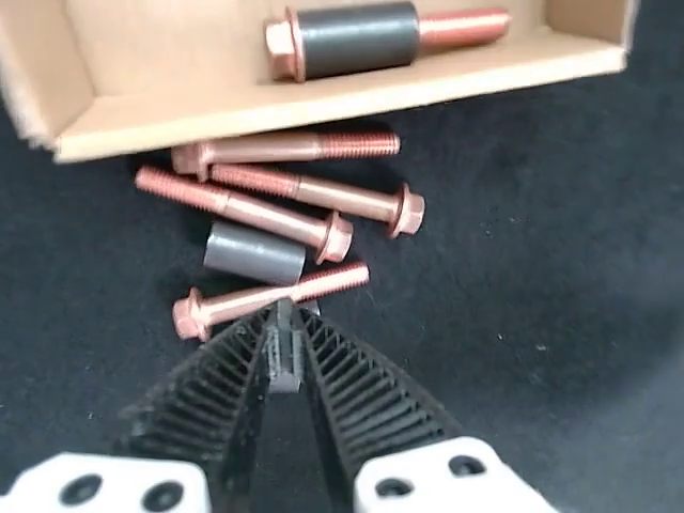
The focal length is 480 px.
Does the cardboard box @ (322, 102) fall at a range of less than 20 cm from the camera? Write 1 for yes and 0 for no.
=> 1
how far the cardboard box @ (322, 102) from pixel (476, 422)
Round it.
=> about 15 cm
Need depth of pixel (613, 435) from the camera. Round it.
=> about 22 cm
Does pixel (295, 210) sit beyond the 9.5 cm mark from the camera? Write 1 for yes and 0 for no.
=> 1
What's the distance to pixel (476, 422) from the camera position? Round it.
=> about 21 cm
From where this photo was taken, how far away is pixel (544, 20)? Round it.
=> about 15 cm
